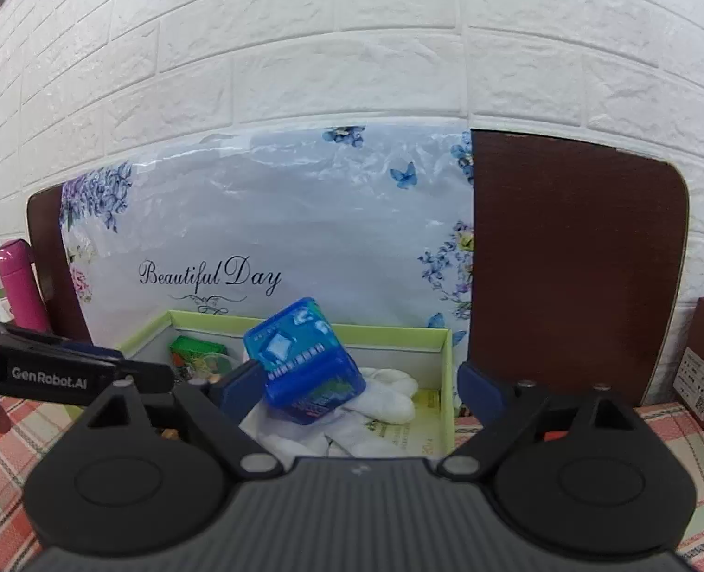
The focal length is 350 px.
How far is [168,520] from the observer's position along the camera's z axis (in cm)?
3.8

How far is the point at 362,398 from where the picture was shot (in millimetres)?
210

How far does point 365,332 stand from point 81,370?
0.675 ft

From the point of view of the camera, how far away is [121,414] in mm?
71

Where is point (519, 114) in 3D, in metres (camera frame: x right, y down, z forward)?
(0.128, -0.131, 0.219)

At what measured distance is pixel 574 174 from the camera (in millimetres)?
205

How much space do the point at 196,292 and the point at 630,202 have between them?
1.270ft

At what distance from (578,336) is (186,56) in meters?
0.441

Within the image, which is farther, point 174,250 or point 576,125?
point 174,250

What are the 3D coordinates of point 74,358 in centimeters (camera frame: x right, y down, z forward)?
(-11.2, 2.9, 10.3)

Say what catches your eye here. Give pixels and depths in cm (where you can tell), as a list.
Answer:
- dark brown board (572, 267): 22.6 cm
- pink bottle (20, 286)

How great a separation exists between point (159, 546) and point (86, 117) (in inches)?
18.70

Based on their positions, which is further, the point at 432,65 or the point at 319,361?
the point at 432,65

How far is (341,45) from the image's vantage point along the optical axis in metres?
0.228

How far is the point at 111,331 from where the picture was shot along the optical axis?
1.192 ft

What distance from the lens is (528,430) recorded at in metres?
0.067

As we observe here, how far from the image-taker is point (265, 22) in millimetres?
230

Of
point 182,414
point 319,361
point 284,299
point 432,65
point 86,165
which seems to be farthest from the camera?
point 86,165
